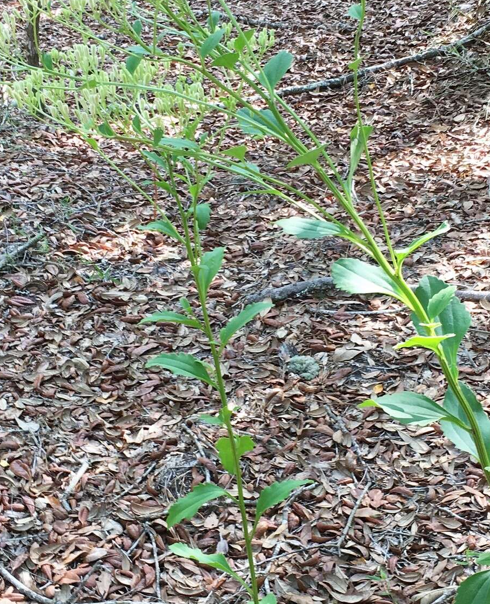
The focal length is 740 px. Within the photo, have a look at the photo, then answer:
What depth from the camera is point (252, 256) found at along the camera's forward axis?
4650 millimetres

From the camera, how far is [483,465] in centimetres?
200

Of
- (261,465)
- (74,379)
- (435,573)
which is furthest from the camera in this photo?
(74,379)

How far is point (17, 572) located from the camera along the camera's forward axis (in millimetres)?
2904

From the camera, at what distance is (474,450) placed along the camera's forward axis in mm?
2164

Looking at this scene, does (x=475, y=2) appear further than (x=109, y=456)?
Yes

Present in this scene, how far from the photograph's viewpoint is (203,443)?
3.40m

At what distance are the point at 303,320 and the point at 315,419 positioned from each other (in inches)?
29.8

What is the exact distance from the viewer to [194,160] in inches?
122

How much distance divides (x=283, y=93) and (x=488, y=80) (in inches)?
66.5

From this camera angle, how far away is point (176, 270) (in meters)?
4.63

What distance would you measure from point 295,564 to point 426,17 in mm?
5930

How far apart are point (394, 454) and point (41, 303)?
223 cm

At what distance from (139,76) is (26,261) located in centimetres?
252

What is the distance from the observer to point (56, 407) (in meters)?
3.66

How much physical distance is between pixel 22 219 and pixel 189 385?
6.51 feet

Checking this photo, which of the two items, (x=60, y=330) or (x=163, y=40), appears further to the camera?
(x=163, y=40)

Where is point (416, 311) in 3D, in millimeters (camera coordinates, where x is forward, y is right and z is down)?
(1909, 448, 26)

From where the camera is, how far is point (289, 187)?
1.96m

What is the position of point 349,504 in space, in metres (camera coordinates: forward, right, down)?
(3.04, 0.43, 0.84)

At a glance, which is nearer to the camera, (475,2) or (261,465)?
(261,465)

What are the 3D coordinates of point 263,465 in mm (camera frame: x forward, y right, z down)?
(3244, 83, 714)

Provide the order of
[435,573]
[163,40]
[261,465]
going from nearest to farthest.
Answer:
[435,573] < [261,465] < [163,40]
